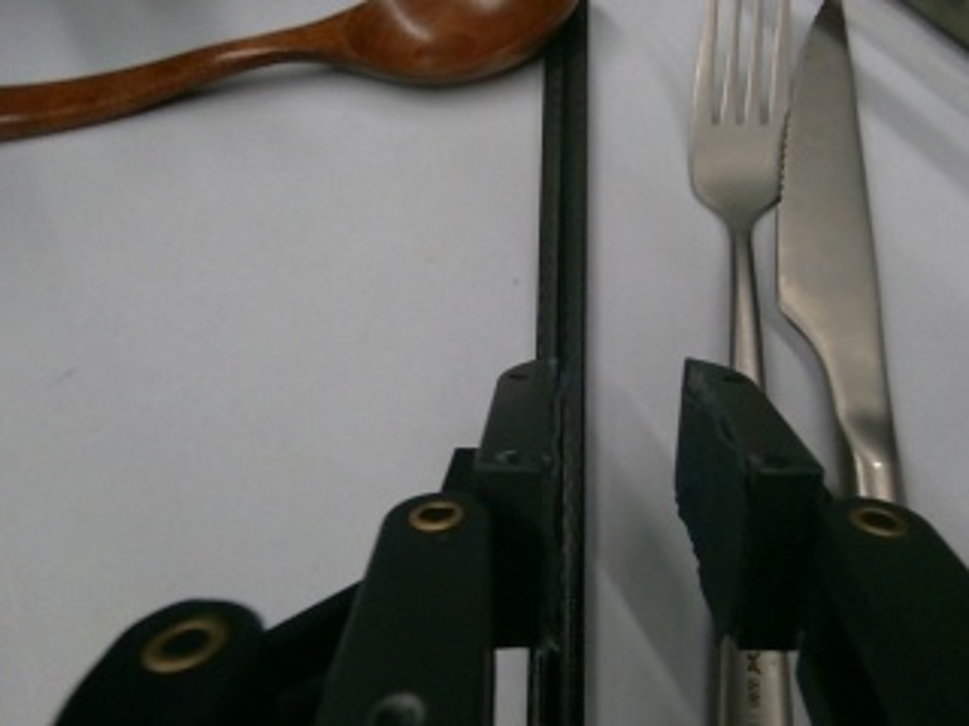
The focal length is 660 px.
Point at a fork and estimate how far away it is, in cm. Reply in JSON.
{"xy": [734, 128], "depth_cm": 16.2}
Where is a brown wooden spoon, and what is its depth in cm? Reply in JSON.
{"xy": [410, 40], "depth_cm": 17.1}
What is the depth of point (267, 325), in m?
0.155
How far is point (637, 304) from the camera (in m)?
0.147
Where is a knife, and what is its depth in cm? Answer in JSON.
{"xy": [828, 279], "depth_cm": 14.2}
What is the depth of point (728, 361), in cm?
13.9
